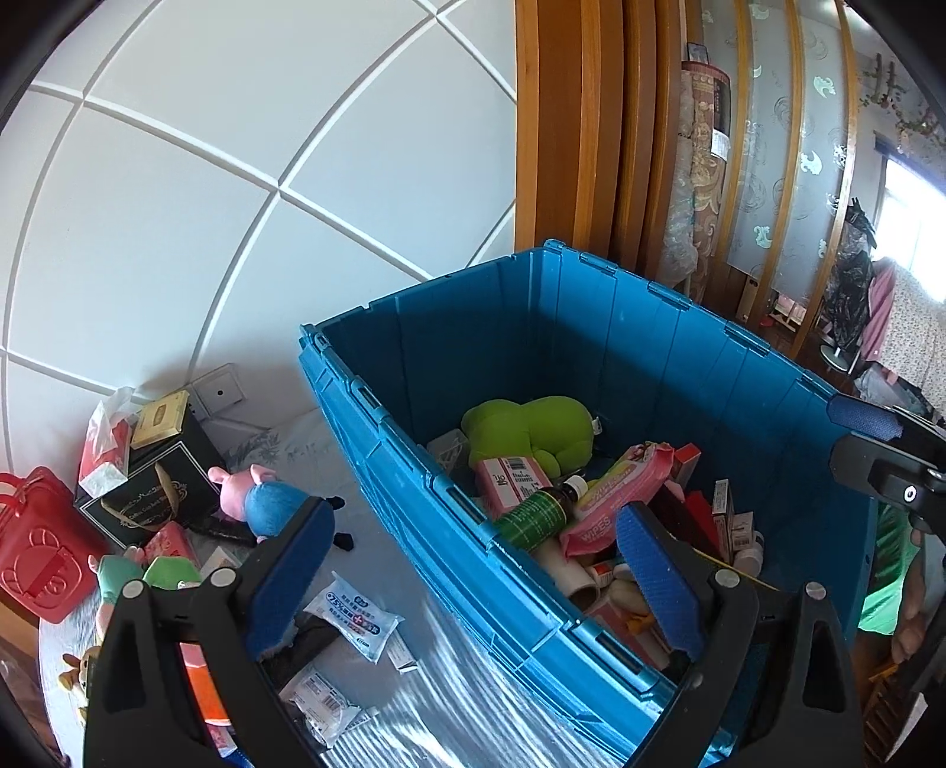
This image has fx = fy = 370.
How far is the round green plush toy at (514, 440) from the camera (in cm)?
57.3
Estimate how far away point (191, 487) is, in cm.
45.7
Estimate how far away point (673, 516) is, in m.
0.36
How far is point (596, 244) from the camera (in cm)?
71.3
